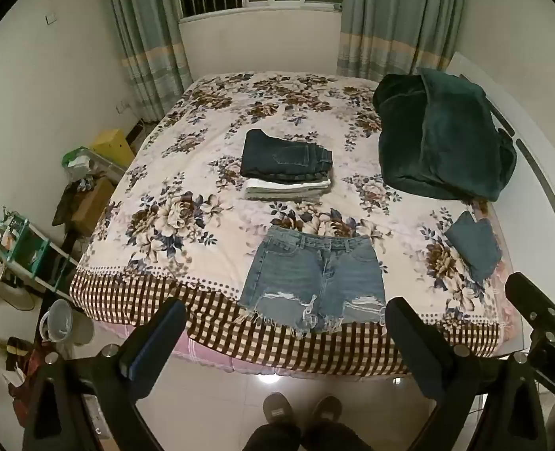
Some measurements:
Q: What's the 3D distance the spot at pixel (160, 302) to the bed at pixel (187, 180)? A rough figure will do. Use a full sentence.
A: Measured point to point, the spot at pixel (160, 302) and the bed at pixel (187, 180) are 52 centimeters apart.
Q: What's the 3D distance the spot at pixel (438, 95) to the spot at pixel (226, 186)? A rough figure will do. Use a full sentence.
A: Measured point to point, the spot at pixel (438, 95) and the spot at pixel (226, 186) are 103 centimeters apart.
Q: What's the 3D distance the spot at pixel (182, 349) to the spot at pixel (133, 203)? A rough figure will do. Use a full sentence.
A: Measured point to point, the spot at pixel (182, 349) and the spot at pixel (133, 203) are 66 centimeters apart.
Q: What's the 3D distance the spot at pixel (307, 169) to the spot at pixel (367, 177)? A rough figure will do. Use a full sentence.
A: Measured point to point, the spot at pixel (307, 169) and the spot at pixel (367, 177) are 32 centimeters apart.
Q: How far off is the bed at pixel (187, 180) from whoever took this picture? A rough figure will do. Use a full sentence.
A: Looking through the camera, the bed at pixel (187, 180) is about 97 centimeters away.
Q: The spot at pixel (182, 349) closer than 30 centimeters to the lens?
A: nope
